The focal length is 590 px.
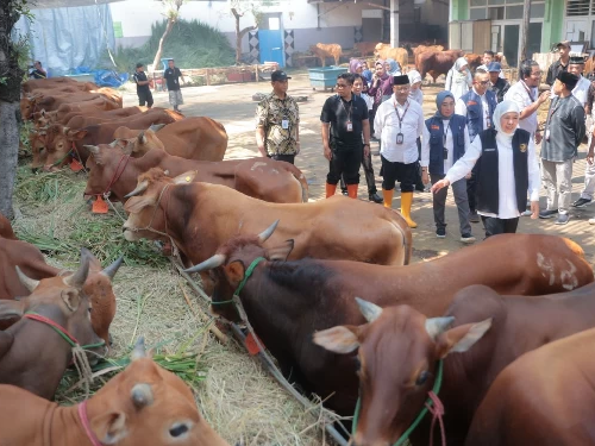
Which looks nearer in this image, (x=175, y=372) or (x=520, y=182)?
(x=175, y=372)

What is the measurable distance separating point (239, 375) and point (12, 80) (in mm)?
3887

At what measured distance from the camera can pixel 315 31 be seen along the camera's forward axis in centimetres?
3601

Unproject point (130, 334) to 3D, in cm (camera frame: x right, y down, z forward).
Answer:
(-113, 76, 404)

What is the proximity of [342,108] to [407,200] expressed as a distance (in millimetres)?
1486

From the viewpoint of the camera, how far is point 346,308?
10.8ft

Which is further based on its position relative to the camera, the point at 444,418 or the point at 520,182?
the point at 520,182

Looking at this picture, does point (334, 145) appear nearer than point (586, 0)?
Yes

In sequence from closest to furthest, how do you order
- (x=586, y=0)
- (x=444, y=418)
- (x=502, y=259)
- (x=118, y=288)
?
(x=444, y=418), (x=502, y=259), (x=118, y=288), (x=586, y=0)

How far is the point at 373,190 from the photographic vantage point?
9017 mm

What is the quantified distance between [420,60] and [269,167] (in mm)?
18114

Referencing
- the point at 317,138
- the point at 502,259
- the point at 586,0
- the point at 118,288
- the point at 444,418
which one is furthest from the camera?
the point at 586,0

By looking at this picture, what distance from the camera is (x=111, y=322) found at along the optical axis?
12.9ft

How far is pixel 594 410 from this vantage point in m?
1.94

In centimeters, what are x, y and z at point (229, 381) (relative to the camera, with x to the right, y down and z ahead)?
(-41, 95, 355)

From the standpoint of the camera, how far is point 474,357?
9.13 ft

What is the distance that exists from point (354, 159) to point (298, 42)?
97.1ft

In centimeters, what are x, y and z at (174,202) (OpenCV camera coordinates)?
(-104, -17, 503)

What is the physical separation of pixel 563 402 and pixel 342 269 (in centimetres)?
166

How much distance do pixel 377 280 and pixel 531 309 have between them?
0.86 metres

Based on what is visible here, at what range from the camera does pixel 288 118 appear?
24.7 feet

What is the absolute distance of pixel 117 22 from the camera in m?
33.6

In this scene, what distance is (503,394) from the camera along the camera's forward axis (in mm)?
2169
